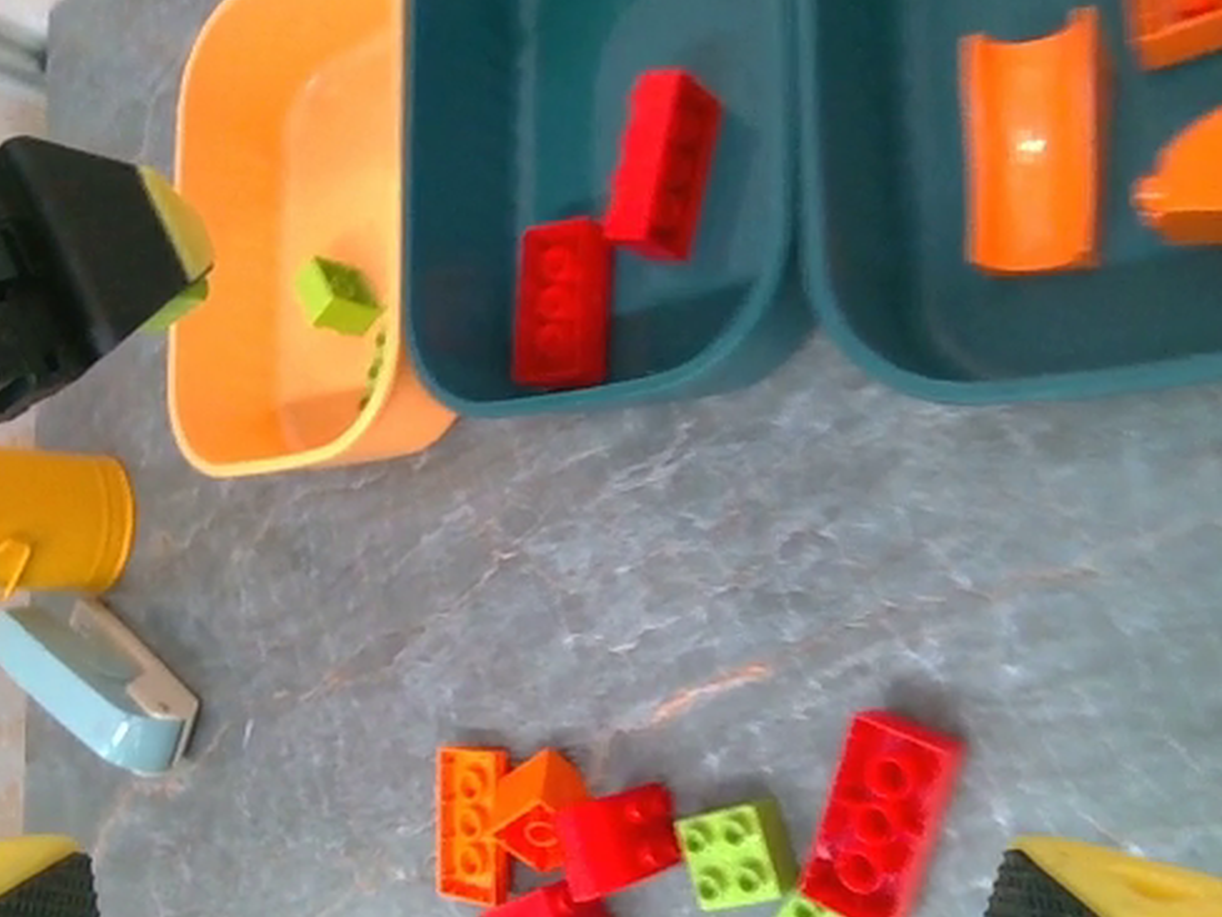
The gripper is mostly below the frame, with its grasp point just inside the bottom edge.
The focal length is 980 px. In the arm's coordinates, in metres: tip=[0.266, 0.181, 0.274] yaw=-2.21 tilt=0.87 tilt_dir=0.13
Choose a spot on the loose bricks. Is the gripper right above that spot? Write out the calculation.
Loose bricks: pixel (882, 808)
Going straight down, the gripper lands at: (1084, 712)
Offset right in the picture ~ -0.055 m
Offset up in the picture ~ -0.031 m
Picture right, in the arm's axes = (cos(yaw), sin(yaw)) = (cos(-2.21), sin(-2.21)) = (-0.597, -0.803)
Picture up, in the arm's axes = (-sin(yaw), cos(yaw)) = (0.803, -0.597)
Move = offset right * picture right + offset up * picture up = -0.055 * (-0.597, -0.803) + (-0.031) * (0.803, -0.597) = (0.008, 0.063) m
Goal = tip + move = (0.266, 0.181) + (0.008, 0.063) = (0.274, 0.244) m
Distance to move = sqrt(0.008**2 + 0.063**2) = 0.064 m
Lined up (within 0.02 m)? 0.064 >= 0.02, so no
